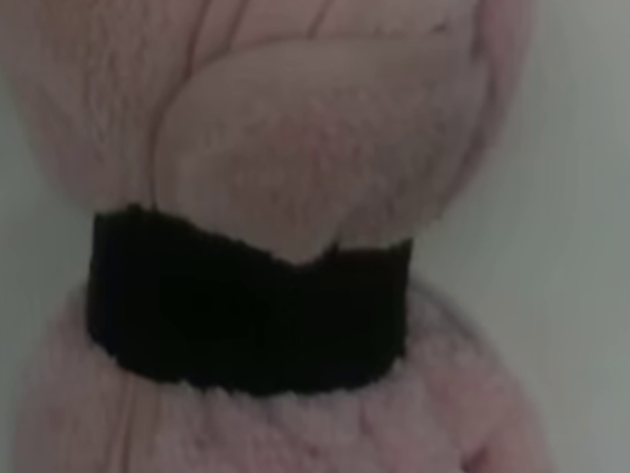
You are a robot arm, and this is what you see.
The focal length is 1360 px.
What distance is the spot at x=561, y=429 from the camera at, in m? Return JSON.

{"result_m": 0.291}

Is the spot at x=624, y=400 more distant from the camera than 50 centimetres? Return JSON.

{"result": false}

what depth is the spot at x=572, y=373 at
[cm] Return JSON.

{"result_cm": 28.7}

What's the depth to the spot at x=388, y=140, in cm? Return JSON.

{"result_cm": 20.5}

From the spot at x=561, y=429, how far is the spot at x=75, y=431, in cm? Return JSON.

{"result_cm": 10.6}

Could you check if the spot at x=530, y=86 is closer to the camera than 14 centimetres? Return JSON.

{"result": false}

